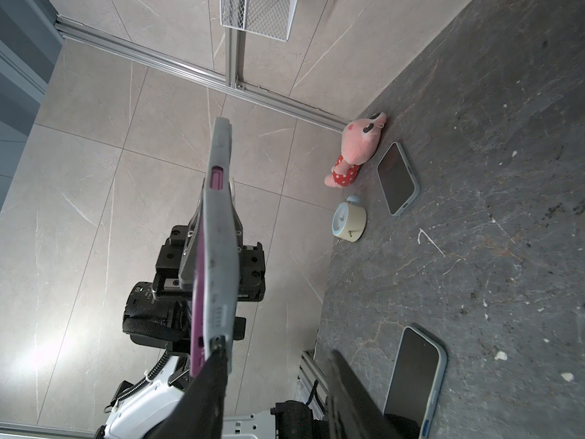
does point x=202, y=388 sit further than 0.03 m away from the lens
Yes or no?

yes

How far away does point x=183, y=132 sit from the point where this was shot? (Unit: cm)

Its depth is about 76.0 cm.

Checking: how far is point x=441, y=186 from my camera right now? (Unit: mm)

Point x=441, y=186 sits about 407 mm away.

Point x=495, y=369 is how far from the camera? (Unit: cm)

It's 27.7 cm away.

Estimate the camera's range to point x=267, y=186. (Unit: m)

Estimated at 0.813 m.

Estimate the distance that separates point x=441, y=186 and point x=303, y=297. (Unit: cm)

Around 53.2 cm, point to point.

